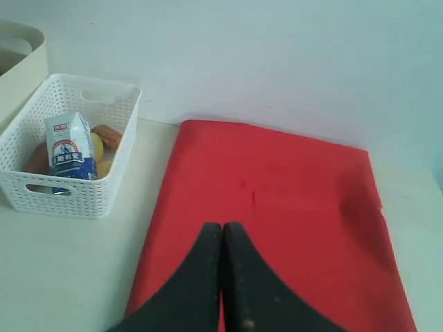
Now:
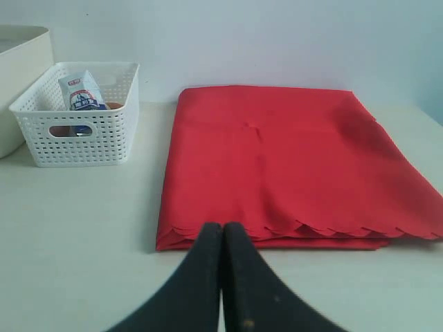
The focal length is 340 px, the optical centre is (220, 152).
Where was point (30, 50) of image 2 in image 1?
[17, 75]
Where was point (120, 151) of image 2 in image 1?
[100, 209]
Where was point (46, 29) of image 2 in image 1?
[42, 37]
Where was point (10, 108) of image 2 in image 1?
out of view
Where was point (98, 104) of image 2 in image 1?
[83, 158]
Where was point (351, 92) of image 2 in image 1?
[367, 153]
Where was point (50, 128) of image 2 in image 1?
[27, 184]
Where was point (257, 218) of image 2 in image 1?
out of view
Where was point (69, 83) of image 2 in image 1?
[55, 127]
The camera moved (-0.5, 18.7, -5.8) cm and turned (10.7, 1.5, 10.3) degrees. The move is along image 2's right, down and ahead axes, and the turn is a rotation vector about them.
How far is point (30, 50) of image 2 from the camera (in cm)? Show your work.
In image 1: (17, 75)
Lens distortion: small
Corrected for the turn = (17, 75) rotated by (-10.7, -1.5, -10.3) degrees = (3, 177)
Disparity in y = 177 - 50 = 127 px
Pixels from centre = 177 - 152 = 25 px
Depth = (focal length * move down - pixels from centre * move ahead) / disparity = (340 * 18.7 - 25 * (-5.8)) / 127 = (6358 - (-145)) / 127 = 6503 / 127 = 51.2 cm
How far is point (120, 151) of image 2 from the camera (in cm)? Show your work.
In image 1: (100, 209)
Lens distortion: small
Corrected for the turn = (100, 209) rotated by (-10.7, -1.5, -10.3) degrees = (102, 301)
Disparity in y = 301 - 151 = 150 px
Pixels from centre = 301 - 152 = 149 px
Depth = (focal length * move down - pixels from centre * move ahead) / disparity = (340 * 18.7 - 149 * (-5.8)) / 150 = (6358 - (-864.2)) / 150 = 7222.2 / 150 = 48.1 cm
